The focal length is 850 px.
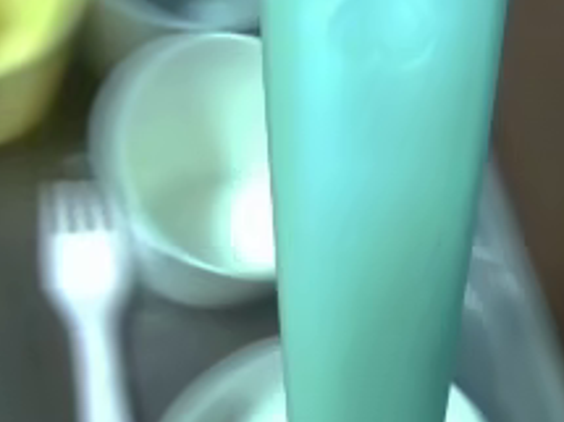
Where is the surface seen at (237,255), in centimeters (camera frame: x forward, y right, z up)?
(31.4, -1.5, -1.7)

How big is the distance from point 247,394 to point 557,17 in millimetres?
260

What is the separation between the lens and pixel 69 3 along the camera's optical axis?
0.26m

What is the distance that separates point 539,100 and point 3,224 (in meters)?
0.24

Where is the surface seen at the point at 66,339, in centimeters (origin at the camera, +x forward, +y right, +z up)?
(31.1, -7.7, -4.7)

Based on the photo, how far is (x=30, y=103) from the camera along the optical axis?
287 millimetres

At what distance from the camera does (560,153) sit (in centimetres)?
39.0

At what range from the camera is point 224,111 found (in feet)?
0.90

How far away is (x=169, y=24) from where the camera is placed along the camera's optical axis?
250 millimetres

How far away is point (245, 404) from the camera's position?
25.6 centimetres

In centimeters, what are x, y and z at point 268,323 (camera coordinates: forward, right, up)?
(33.0, -0.4, -4.4)

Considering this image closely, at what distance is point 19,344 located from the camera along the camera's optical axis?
0.31 meters

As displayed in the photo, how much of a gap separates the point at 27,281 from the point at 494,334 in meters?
0.19

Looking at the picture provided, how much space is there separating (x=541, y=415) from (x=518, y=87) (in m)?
0.15

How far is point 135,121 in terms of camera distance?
0.26 m

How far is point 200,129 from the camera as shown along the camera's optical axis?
0.912 feet
